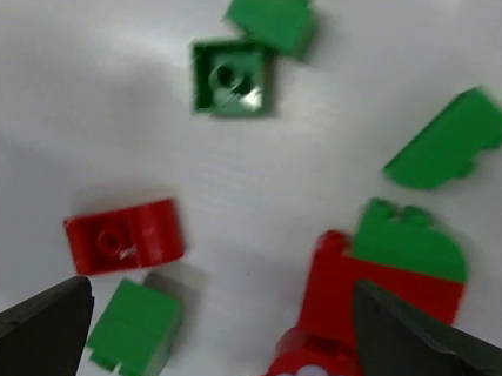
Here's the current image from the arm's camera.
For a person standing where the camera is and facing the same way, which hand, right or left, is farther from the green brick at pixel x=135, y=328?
Right.
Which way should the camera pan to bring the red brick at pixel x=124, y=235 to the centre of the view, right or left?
Left.
